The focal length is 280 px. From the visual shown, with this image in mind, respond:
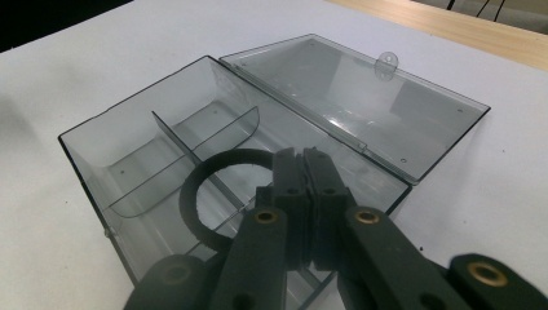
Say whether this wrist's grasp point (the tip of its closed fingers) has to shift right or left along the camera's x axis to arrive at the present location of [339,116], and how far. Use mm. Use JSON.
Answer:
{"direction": "right", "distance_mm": 44}

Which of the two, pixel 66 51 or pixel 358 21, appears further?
pixel 66 51

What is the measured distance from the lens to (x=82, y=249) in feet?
0.59

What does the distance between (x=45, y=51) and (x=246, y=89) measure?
1.026 ft

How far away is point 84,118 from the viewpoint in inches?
10.33

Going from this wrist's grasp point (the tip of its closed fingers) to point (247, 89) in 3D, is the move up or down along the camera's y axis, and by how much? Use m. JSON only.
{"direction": "up", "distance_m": 0.055}

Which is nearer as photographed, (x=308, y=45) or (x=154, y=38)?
(x=308, y=45)

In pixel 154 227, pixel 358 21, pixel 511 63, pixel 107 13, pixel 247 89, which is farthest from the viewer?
pixel 107 13

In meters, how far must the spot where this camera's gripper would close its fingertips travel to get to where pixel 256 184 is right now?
0.09

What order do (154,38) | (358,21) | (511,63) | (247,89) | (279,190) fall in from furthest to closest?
1. (154,38)
2. (358,21)
3. (511,63)
4. (247,89)
5. (279,190)

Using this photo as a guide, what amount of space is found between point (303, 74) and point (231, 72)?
0.08 meters

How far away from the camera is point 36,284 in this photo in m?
0.17

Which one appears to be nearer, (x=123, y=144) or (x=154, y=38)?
(x=123, y=144)

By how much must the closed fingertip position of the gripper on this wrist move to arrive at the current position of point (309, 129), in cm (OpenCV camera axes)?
(1.4, -2.2, 6.5)

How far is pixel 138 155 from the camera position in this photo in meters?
0.22

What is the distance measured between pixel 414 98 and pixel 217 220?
18.1 centimetres

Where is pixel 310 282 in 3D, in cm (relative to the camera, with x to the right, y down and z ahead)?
(1.9, 6.7, 14.6)

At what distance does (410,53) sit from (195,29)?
0.25 m

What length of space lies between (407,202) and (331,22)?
0.769ft

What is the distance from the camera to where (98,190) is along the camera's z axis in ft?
0.59

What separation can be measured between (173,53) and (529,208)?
34.0cm

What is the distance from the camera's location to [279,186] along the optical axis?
0.265 feet

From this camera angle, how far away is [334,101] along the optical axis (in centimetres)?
23.7

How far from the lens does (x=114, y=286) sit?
6.43 inches

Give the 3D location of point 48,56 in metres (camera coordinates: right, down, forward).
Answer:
(-0.277, -0.121, 0.343)

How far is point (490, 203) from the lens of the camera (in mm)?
170

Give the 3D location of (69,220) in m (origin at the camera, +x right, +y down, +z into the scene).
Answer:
(-0.142, 0.046, 0.194)
